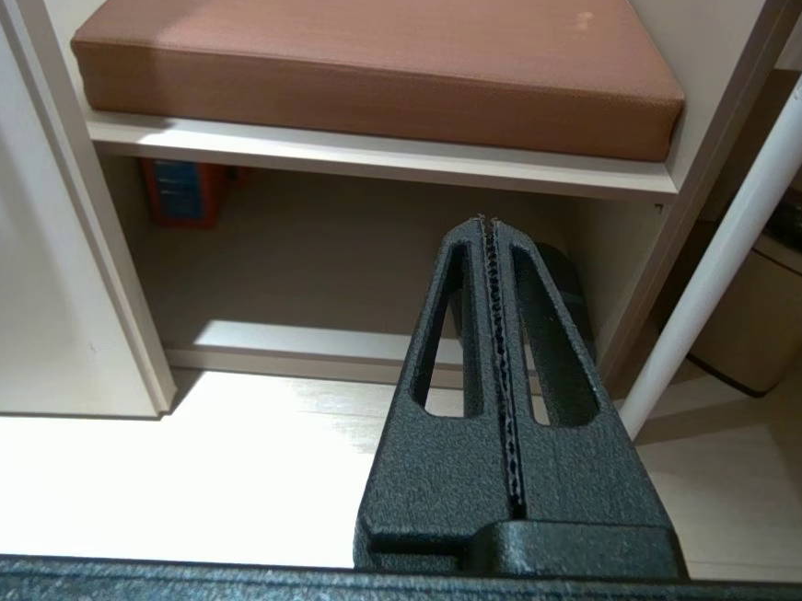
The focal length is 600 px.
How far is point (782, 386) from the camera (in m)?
0.991
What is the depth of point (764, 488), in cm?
86.0
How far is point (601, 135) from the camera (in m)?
0.682
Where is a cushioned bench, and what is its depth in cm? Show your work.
Location: (378, 40)
Endpoints: (94, 13), (667, 66)
Span in the image = √((667 - 94)² + (66 - 13)²) = 575 px
Actual span ≈ 65.4 cm
Distance from the camera = focal length · actual span / span in the image = 600 · 65.4 / 575 = 68.2 cm
